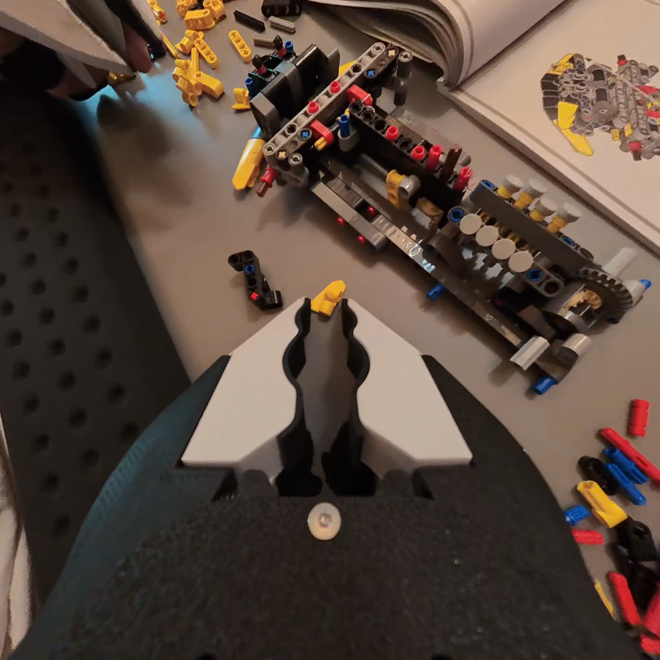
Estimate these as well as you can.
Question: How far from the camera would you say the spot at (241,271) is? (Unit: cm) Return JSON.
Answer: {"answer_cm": 17.0}

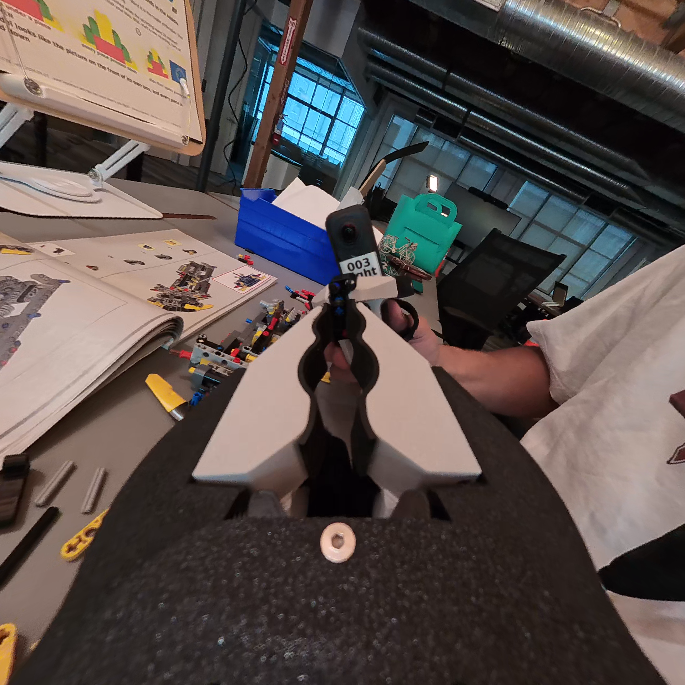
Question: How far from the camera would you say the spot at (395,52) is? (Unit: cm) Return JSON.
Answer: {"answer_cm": 448.7}

